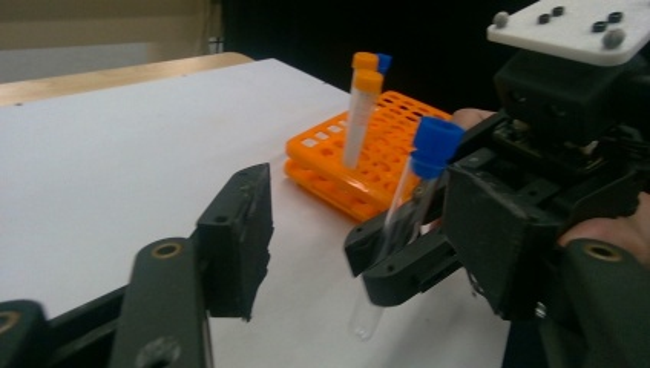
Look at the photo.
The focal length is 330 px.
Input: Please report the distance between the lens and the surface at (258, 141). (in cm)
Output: Roughly 38.9 centimeters.
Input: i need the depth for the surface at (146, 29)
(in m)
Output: 1.528 meters or so.
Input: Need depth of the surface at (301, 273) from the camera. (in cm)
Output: That's 25.4 centimeters.
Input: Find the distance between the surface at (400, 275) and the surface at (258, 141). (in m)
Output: It comes to 0.293 meters.
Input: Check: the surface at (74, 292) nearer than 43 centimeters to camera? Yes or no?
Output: yes
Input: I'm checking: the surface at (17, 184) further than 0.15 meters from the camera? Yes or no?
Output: yes
